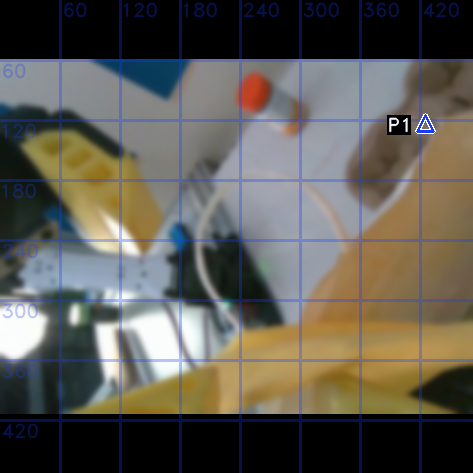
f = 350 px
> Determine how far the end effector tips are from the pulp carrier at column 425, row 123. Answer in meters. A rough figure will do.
0.34 meters
